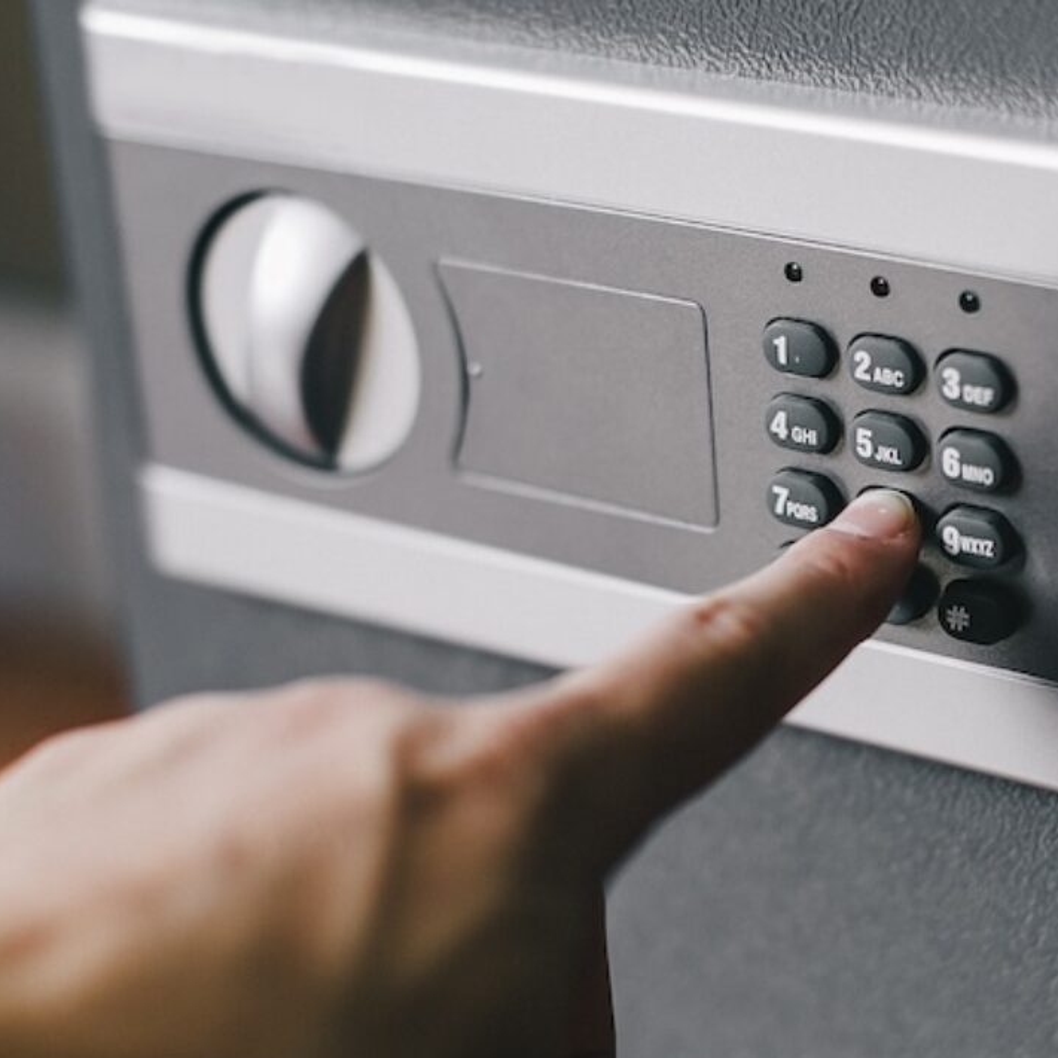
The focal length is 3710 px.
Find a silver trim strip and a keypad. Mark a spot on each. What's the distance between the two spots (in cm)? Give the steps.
Silver trim strip: pixel (622, 615), depth ≈ 59.2 cm
Keypad: pixel (905, 453), depth ≈ 54.6 cm
Gap in the image plane ≈ 5.1 cm
Depth gap = 59.2 - 54.6 = 4.6 cm
Distance = √(gap in the image plane² + depth gap²) = √(5.1² + 4.6²) = 6.9 cm
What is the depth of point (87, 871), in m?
0.48
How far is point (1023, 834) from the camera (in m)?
0.58
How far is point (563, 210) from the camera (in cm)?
56.8
